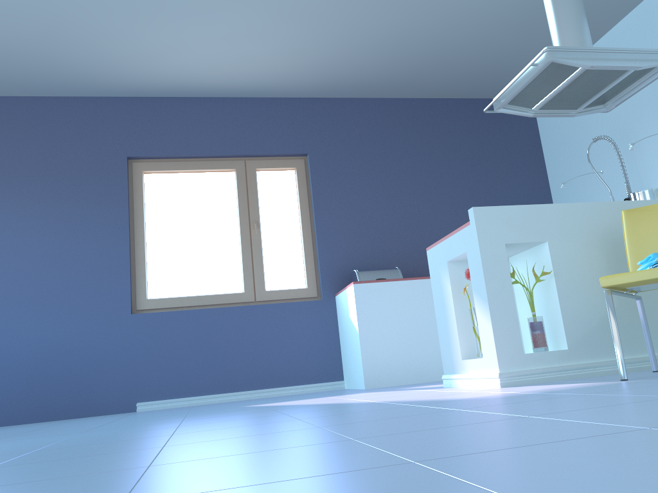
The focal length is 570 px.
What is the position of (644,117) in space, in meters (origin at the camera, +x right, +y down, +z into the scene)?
(2.29, -0.94, 4.13)

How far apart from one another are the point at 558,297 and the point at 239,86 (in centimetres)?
317

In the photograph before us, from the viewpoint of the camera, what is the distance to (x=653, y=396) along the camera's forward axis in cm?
137

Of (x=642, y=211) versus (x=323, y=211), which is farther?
(x=323, y=211)

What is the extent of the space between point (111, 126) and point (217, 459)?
410cm

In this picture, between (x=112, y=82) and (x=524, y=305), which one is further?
(x=112, y=82)

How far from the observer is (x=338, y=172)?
4.89 meters

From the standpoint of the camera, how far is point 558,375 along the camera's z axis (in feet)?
8.09

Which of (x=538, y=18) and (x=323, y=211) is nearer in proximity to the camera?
(x=538, y=18)

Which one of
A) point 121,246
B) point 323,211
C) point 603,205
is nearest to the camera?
point 603,205

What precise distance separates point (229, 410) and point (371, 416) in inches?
57.5

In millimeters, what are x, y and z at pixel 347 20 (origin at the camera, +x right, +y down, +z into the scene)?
(127, -1571, 3951)

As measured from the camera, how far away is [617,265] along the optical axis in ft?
8.75

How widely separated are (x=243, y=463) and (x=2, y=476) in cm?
53

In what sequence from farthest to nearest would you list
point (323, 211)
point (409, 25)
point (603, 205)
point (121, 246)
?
point (323, 211) → point (121, 246) → point (409, 25) → point (603, 205)

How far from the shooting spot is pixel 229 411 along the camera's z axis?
2.76 meters

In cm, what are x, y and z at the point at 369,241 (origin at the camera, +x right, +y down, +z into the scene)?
(34, -5, 480)

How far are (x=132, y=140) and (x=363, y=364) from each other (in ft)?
8.40

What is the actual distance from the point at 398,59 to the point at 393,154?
844mm

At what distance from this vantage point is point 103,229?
438 cm

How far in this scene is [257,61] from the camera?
435cm

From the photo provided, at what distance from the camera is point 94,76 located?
432 centimetres

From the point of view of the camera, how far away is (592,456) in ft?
2.33
